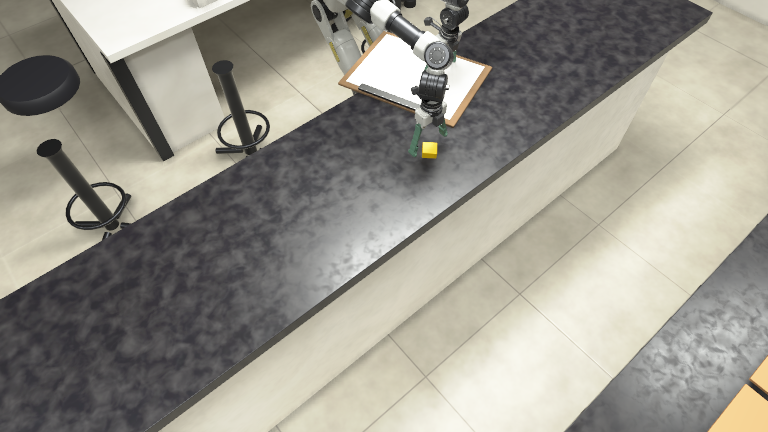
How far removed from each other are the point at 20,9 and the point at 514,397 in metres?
4.209

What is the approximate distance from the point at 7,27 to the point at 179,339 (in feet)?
11.402

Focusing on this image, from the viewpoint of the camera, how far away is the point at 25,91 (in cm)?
226.2

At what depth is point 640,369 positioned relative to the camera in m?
1.331

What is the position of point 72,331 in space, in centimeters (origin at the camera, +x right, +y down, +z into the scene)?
(-85.2, 31.6, 140.9)

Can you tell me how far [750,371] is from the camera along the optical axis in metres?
1.325

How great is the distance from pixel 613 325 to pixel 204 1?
242.1 cm

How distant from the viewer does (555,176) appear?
2.457m

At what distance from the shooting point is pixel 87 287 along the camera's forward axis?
148.4cm

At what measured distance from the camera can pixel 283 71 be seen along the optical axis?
3321mm

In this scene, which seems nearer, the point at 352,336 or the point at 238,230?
the point at 238,230

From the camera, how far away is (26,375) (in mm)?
1343

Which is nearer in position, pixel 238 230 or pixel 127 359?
pixel 127 359

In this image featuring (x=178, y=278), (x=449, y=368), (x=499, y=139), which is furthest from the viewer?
(x=449, y=368)

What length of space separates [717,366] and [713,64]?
2705 mm

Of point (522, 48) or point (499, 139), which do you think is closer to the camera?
point (499, 139)

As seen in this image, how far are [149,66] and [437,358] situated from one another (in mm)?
1942

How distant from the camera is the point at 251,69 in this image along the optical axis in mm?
3336

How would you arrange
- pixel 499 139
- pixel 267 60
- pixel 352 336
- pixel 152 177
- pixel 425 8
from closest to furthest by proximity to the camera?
1. pixel 499 139
2. pixel 352 336
3. pixel 152 177
4. pixel 267 60
5. pixel 425 8

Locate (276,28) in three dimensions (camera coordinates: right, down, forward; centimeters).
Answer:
(-74.6, -130.0, 357.4)

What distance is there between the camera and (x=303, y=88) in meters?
3.229

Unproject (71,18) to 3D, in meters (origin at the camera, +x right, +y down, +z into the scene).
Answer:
(-1.558, -0.985, 2.570)

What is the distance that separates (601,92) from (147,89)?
6.908 feet
